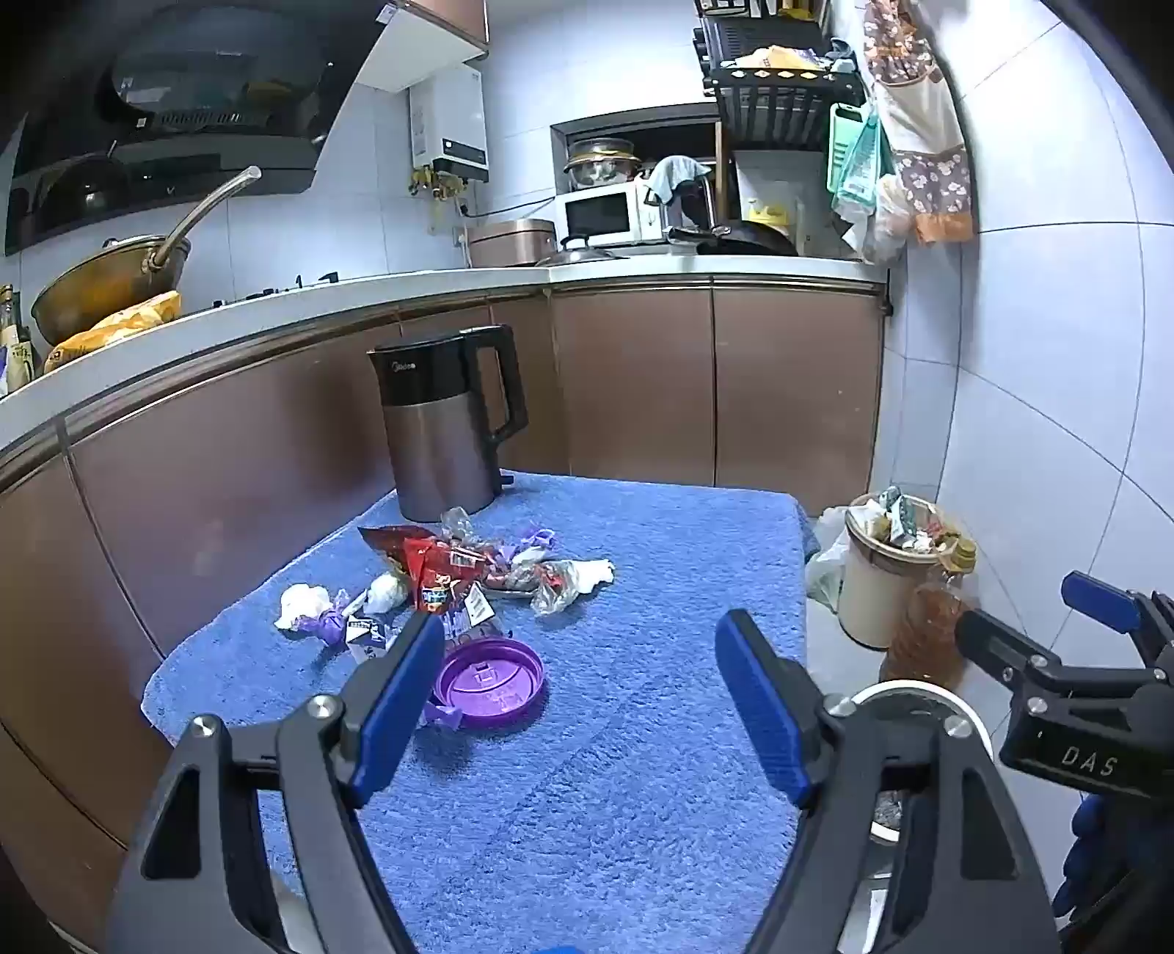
With only the camera's flash lighting them and equally reflective surfaces, which should I tell someone will look brighter, the round purple lid or the dark electric kettle?
[a] the dark electric kettle
[b] the round purple lid
b
Suppose the image is mirrored top-to-bottom; is the dark electric kettle then positioned lower in it than the round purple lid?
[a] yes
[b] no
a
For a loop over y counting down from height-1 in top-left-origin pixel coordinates, which is reached first, the dark electric kettle or the round purple lid?
[a] the round purple lid
[b] the dark electric kettle
a
